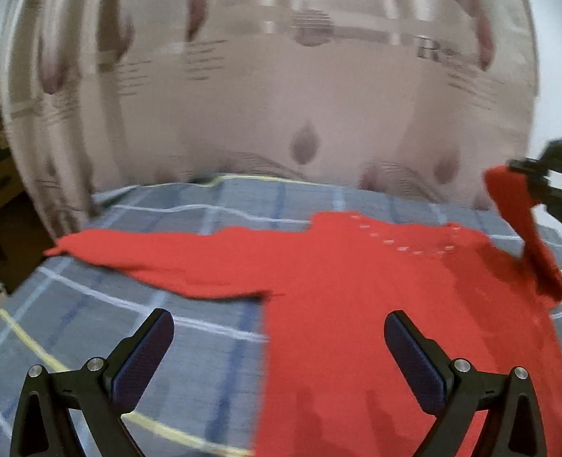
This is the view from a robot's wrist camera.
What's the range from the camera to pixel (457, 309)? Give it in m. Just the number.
0.218
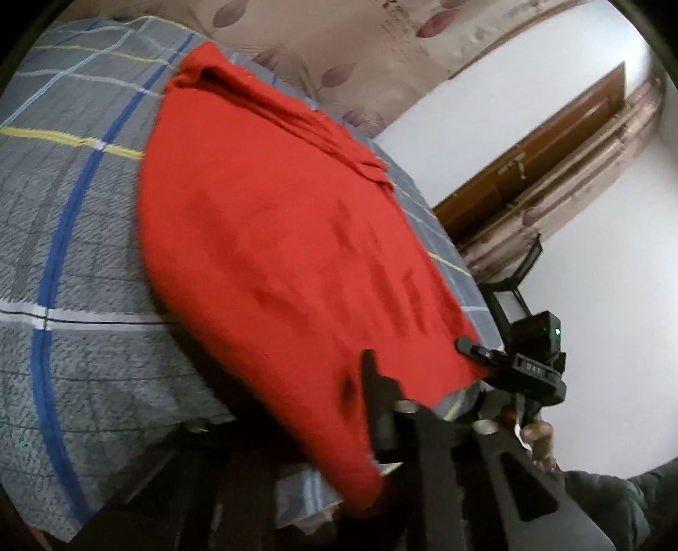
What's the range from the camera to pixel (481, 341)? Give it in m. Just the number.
0.414
